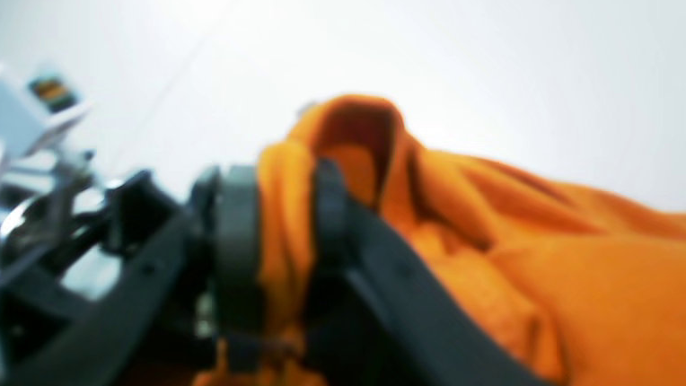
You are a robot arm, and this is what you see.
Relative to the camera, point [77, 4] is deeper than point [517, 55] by 15.9cm.
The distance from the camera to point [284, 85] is 28.0cm.
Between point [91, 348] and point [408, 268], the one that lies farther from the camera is point [408, 268].
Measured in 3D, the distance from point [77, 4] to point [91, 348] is 42.4cm.
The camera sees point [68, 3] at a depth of 40.2cm.
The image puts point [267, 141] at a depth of 27.0cm.
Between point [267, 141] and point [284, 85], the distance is 3.5cm.
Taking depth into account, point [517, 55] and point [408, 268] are 18.3cm apart.
